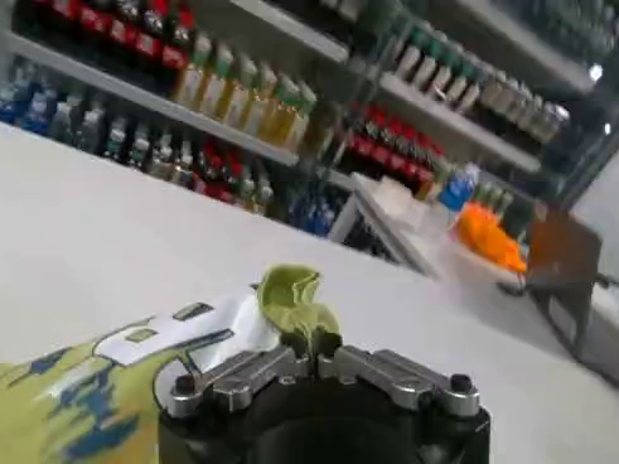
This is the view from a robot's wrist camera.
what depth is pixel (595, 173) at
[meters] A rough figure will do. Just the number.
2.7
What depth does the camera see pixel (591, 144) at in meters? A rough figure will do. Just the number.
1.7
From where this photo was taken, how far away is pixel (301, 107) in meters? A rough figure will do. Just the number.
1.3
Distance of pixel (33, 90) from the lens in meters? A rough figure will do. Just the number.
1.2
